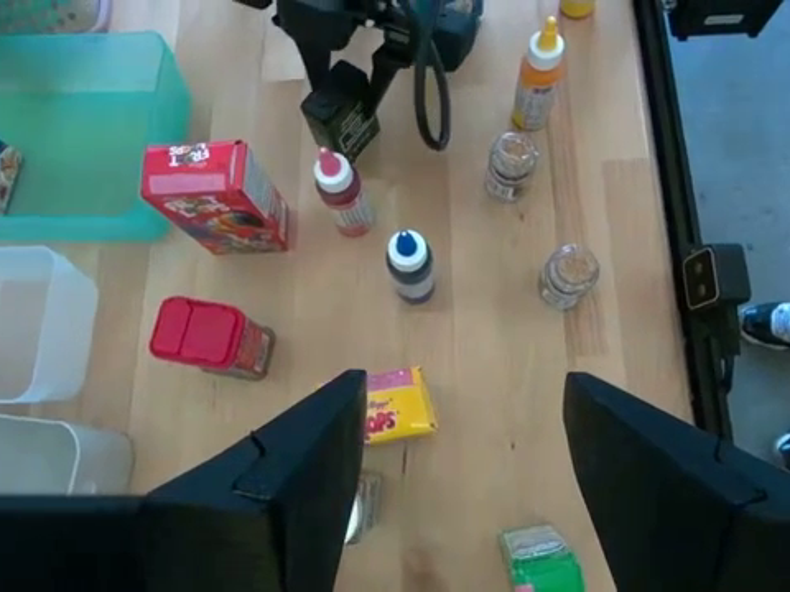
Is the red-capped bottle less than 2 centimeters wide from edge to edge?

no

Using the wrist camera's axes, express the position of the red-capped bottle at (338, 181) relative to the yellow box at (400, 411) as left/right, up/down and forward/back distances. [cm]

left 4.9 centimeters, then up 15.6 centimeters, then forward 7.8 centimeters

